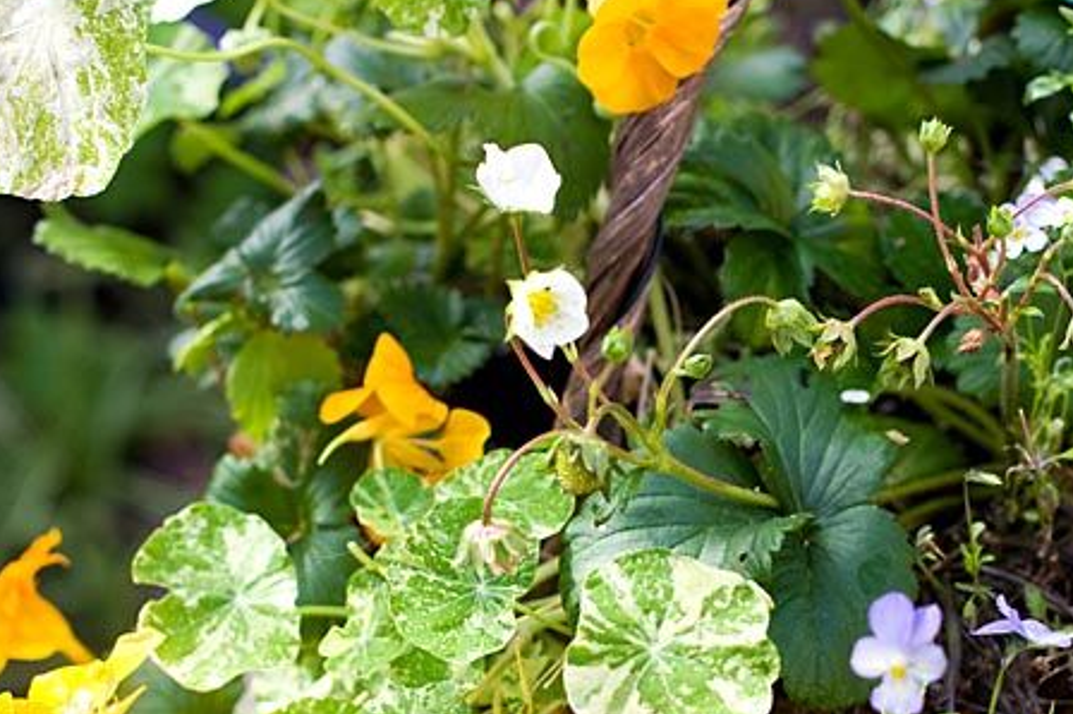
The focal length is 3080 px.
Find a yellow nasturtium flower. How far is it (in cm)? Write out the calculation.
Position in the image: (405, 418)
Edge pixels: (350, 386), (475, 458)
Size in pixels = sqrt((475 - 350)^2 + (458 - 386)^2) = 144 px
Physical size: about 4.0 cm
Depth = focal length * physical size / size in pixels = 3080 * 4.0 / 144 = 85.6 cm
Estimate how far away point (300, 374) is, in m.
0.96
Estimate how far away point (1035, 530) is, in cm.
87.3
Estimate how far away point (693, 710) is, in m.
0.73
